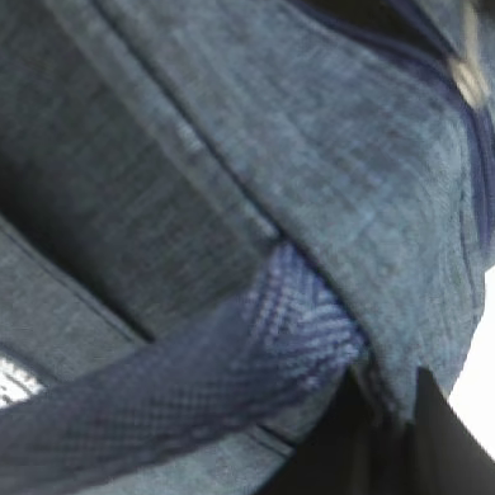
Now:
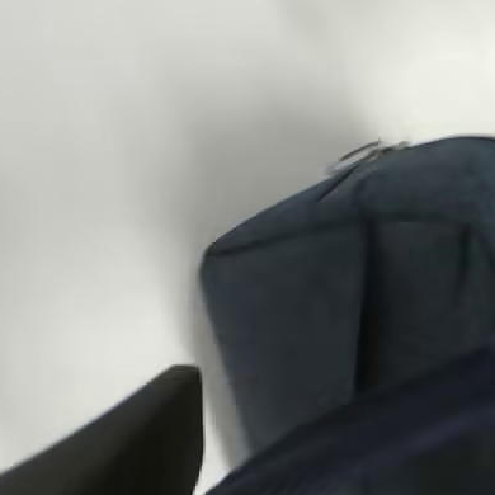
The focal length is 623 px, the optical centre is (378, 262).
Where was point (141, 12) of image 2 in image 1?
out of view
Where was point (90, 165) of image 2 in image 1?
out of view
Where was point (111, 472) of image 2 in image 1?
on the gripper
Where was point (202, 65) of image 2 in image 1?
out of view
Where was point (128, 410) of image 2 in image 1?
on the gripper
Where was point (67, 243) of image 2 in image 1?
out of view
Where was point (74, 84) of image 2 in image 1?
out of view
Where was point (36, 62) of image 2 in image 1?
out of view
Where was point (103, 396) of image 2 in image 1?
out of view
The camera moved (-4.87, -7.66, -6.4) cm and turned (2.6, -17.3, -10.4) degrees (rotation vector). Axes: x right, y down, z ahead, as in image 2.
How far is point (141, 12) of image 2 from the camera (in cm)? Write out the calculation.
Same point in image 1: out of view, so can't triangulate
Depth by eye ≈ 30.9 cm
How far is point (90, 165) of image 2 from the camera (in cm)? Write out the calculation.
Same point in image 1: out of view, so can't triangulate
Depth by eye ≈ 29.8 cm
